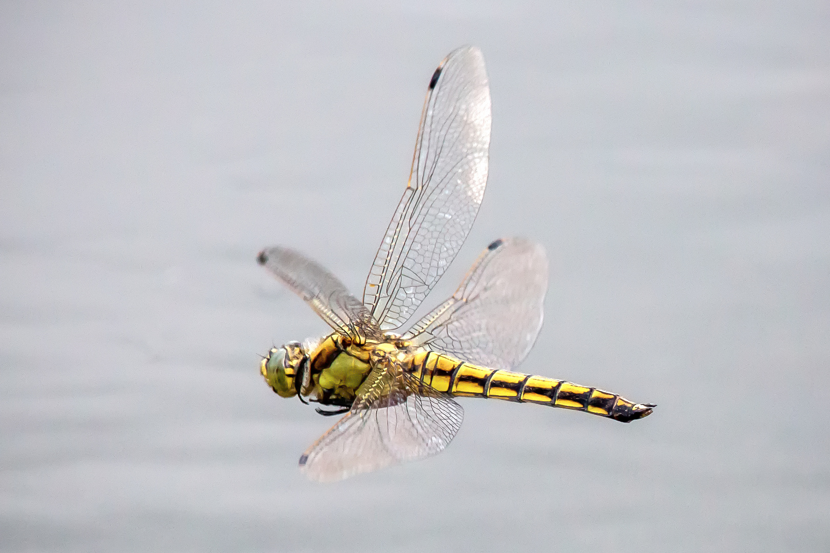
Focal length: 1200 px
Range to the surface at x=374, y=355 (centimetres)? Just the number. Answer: 14.1
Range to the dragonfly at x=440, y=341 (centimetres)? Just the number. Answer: 14.6
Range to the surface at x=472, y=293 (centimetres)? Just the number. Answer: 14.8
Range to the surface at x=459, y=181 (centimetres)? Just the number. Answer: 14.4
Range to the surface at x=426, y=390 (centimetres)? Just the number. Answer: 14.2
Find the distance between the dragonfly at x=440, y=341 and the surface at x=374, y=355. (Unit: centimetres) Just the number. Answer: 1.0
